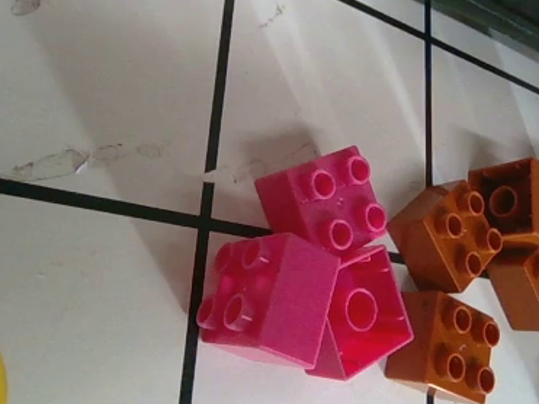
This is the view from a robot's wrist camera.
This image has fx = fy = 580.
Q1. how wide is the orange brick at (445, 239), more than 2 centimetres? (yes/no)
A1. Yes

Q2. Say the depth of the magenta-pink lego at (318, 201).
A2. 17.7 centimetres

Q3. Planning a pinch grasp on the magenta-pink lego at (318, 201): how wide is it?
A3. 3.6 centimetres

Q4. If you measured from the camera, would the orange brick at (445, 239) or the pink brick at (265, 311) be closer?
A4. The pink brick

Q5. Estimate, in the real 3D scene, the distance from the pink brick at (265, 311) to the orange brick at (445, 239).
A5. 8.8 centimetres

